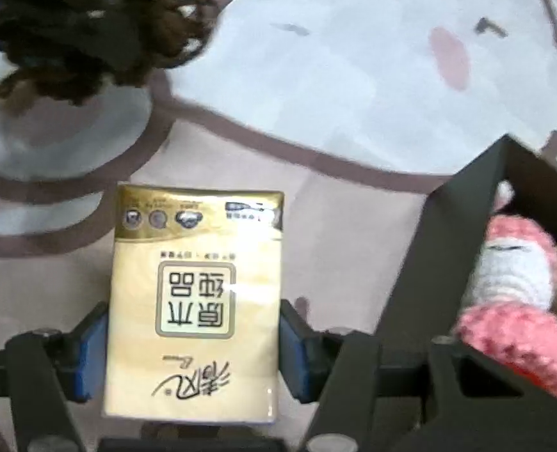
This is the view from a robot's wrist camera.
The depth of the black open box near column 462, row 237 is 18 cm.
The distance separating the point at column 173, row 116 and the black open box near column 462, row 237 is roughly 15 cm.
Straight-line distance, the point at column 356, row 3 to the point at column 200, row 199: 23 cm.
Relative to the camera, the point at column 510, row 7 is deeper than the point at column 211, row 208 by 20 cm.
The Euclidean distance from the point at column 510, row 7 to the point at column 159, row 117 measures 30 cm.
